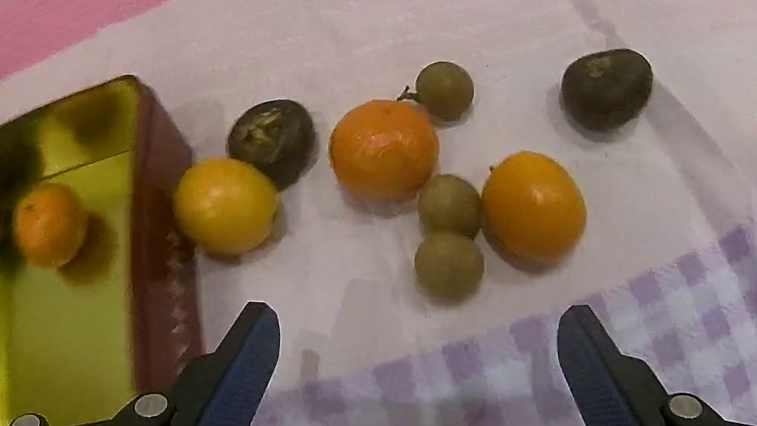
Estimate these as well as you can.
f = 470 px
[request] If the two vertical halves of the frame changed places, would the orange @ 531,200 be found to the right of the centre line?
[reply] No
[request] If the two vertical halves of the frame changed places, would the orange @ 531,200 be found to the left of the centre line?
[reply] Yes
